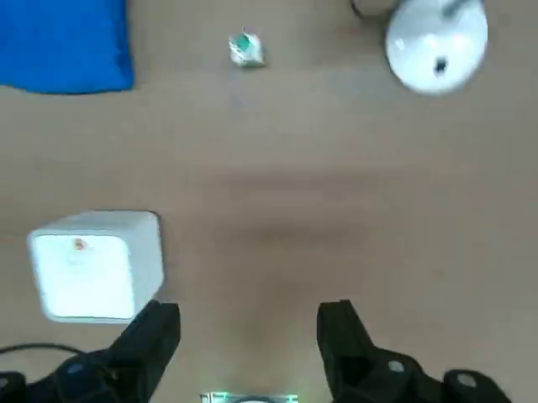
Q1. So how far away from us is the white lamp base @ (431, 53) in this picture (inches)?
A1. 18 inches.

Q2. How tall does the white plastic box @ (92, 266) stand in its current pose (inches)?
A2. It's 5 inches tall.

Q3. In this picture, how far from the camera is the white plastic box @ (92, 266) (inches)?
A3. The depth is 18 inches.

